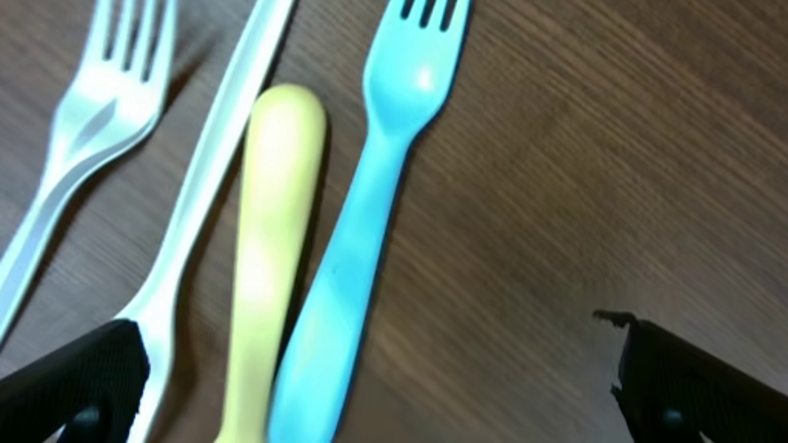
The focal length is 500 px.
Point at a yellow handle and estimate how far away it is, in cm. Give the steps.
Pixel: (270, 243)
Edges: (235, 261), (299, 268)
Size in pixels = √((299 − 235)² + (268 − 261)²) = 64 px
Real size ≈ 1.9 cm
Depth = focal length × real size ÷ size in pixels = 500 × 1.9 ÷ 64 = 14.8 cm
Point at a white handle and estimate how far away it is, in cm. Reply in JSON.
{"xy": [225, 153], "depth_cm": 14.8}
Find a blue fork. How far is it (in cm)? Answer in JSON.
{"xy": [371, 182], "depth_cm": 14.5}
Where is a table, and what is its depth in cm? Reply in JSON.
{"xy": [664, 73], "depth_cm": 15.6}
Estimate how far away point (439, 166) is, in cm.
15.4
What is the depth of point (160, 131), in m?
0.150
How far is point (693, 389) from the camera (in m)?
0.073
